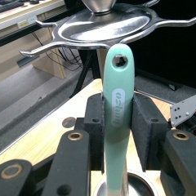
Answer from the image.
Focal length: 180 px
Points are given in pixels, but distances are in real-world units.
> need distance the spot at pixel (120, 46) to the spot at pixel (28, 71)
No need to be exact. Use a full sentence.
From the spot at pixel (120, 46) to the spot at pixel (28, 71) it is 229 centimeters.
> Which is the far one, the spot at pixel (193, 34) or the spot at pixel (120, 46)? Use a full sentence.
Depth comparison of the spot at pixel (193, 34) and the spot at pixel (120, 46): the farther is the spot at pixel (193, 34).
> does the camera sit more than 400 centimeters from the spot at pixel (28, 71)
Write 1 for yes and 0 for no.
0
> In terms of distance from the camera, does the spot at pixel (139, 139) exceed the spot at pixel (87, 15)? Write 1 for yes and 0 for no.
0
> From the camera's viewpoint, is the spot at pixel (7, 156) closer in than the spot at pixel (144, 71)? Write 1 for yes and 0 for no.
1
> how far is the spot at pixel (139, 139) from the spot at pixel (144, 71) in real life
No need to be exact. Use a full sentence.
The Euclidean distance from the spot at pixel (144, 71) to the spot at pixel (139, 139) measures 172 centimeters.
